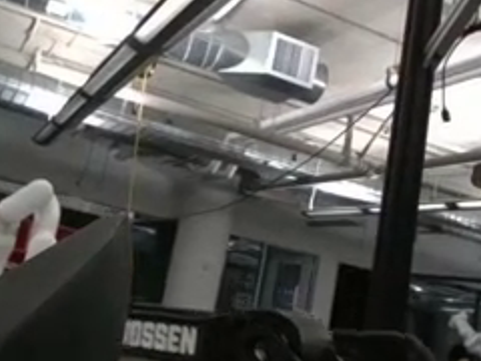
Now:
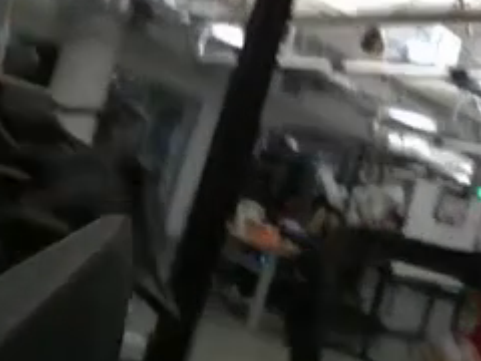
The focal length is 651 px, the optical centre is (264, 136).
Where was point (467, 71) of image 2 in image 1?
out of view
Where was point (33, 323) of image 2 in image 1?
on the gripper
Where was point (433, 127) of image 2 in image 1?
out of view
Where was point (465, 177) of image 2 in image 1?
out of view
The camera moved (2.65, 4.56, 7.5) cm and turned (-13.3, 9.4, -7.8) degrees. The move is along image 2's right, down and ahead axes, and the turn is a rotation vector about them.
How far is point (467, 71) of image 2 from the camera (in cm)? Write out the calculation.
Match in image 1: out of view, so can't triangulate
Estimated depth ≈ 513.2 cm
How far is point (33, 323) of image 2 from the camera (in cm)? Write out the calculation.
Match in image 1: it moves with the camera, so can't triangulate
Estimated depth ≈ 7.1 cm
